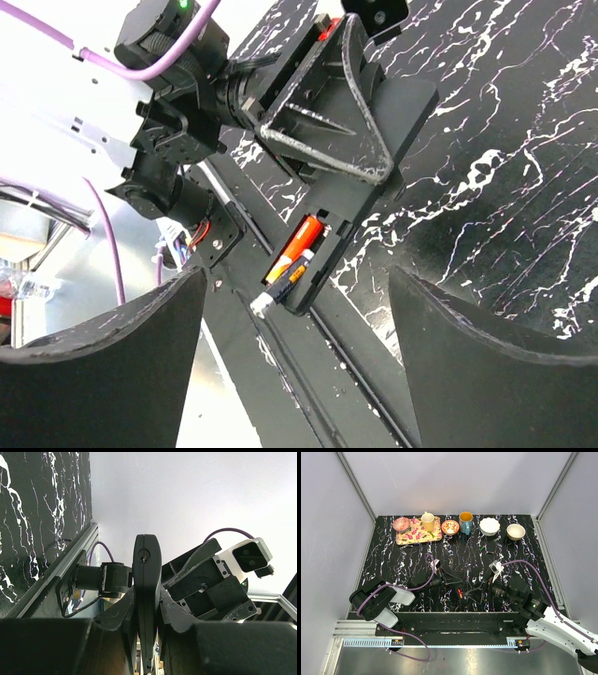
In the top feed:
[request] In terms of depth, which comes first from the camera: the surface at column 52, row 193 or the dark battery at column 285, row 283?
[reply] The dark battery at column 285, row 283 is in front.
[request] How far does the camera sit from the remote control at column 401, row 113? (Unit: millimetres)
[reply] The remote control at column 401, row 113 sits about 204 mm away.
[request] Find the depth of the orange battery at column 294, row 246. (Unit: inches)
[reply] Its depth is about 8 in.
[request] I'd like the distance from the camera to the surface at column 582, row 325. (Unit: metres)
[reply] Close to 0.26 m.
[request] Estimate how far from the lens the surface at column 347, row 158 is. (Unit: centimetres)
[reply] The depth is 20 cm.
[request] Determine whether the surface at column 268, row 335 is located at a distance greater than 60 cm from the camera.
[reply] No.
